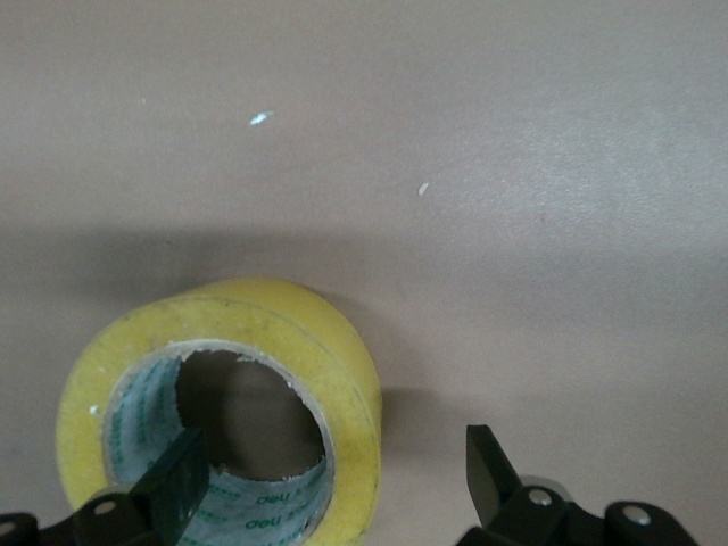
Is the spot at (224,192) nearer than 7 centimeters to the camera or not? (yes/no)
no
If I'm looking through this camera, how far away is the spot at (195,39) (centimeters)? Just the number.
16
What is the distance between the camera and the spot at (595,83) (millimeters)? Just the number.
159
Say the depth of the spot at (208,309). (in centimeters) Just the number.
13
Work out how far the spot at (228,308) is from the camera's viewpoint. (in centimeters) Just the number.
13
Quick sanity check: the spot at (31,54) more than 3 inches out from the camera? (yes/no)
yes
